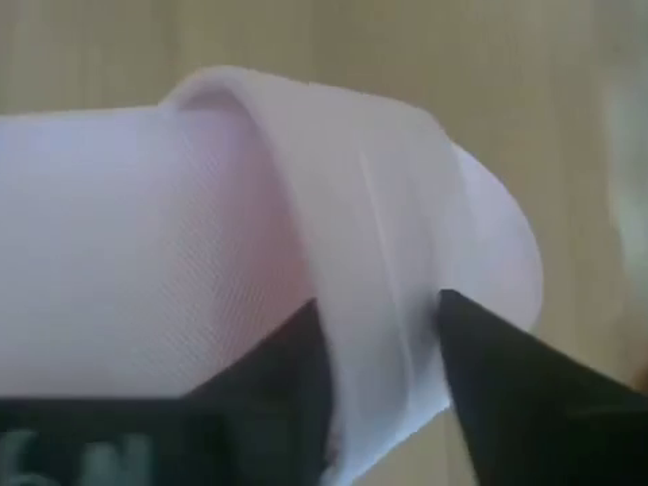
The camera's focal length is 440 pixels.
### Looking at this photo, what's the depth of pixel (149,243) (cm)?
about 12 cm

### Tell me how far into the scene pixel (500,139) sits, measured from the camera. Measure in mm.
about 198 mm

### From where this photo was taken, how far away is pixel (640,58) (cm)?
about 26 cm

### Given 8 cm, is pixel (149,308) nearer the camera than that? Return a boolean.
false

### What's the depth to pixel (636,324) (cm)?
about 24 cm

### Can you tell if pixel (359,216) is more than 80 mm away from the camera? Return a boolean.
true

